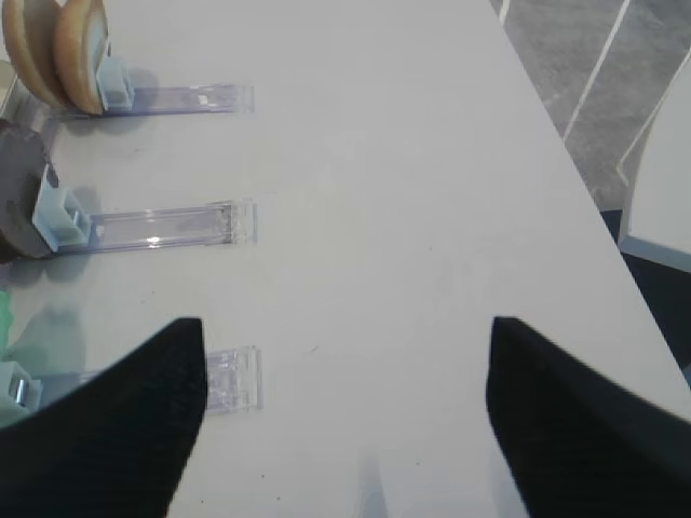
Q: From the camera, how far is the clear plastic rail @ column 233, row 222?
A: approx. 40.0 centimeters
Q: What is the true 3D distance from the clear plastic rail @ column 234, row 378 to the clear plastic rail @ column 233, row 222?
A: approx. 12.4 centimeters
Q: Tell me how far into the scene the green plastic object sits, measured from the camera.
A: approx. 31.2 centimeters
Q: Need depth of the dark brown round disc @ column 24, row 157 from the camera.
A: approx. 33.6 centimeters
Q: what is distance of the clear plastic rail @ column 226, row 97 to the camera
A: approx. 48.7 centimeters
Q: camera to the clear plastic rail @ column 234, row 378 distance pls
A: approx. 32.7 centimeters
